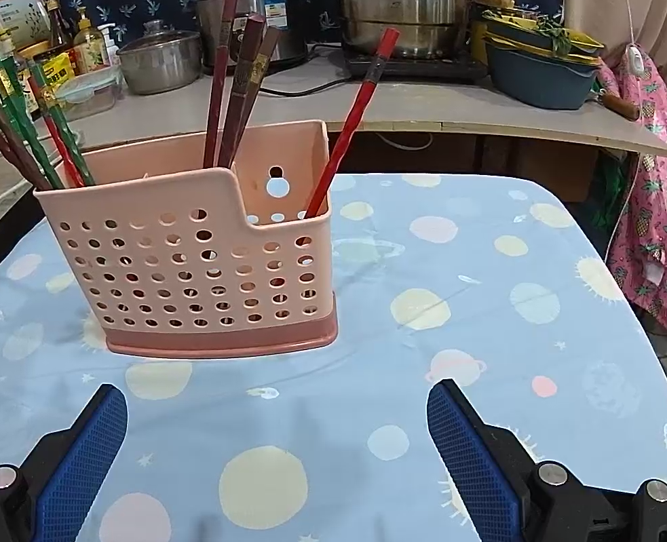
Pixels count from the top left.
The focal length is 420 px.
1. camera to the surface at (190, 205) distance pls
The surface at (190, 205) lies at roughly 219 mm from the camera.
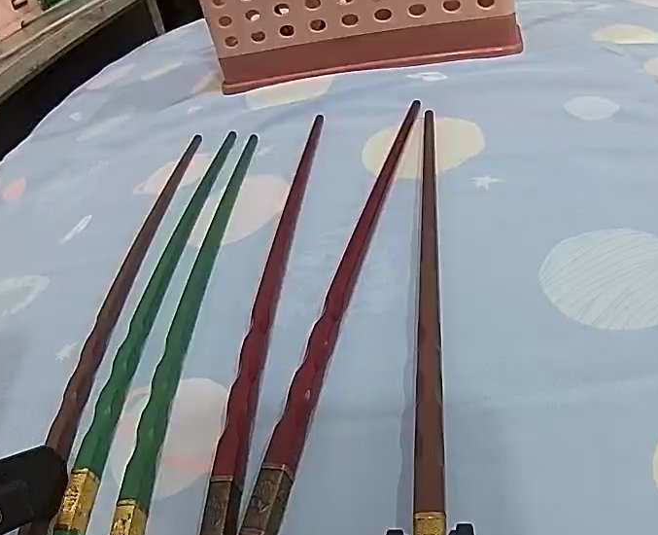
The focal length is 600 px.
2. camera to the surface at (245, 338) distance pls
The surface at (245, 338) lies at roughly 184 mm from the camera.
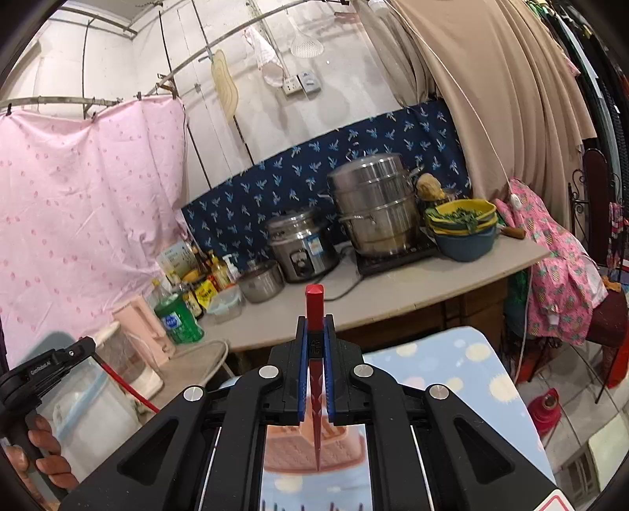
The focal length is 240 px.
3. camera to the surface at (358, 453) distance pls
The surface at (358, 453) lies at roughly 282 mm from the camera.
